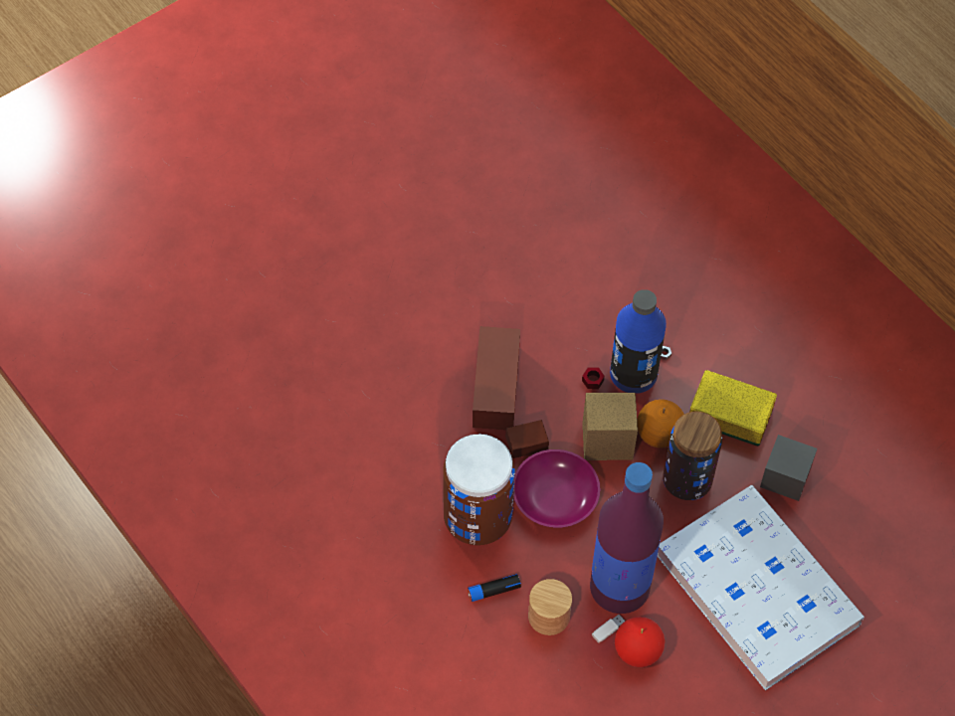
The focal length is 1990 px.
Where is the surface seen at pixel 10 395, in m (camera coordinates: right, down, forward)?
(-0.810, 0.065, 3.447)

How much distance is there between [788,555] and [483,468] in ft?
1.33

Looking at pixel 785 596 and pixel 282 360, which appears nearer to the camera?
pixel 785 596

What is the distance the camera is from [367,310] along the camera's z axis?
2707 mm

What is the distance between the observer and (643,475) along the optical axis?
7.349 feet

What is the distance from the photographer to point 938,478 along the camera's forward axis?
258.2 cm

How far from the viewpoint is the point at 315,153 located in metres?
2.84

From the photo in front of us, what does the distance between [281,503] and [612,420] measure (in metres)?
0.44

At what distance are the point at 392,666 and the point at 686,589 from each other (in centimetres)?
38.1

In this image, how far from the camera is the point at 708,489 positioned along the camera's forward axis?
8.384 ft

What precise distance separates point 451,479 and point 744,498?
392 millimetres

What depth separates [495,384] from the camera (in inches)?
102.14

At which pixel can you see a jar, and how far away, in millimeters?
(692,455), 2459 millimeters

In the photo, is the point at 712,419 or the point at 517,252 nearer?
the point at 712,419

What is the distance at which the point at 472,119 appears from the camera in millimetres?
2879

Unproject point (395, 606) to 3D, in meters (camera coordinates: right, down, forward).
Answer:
(-0.102, 0.310, 2.481)

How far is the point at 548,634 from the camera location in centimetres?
246.2
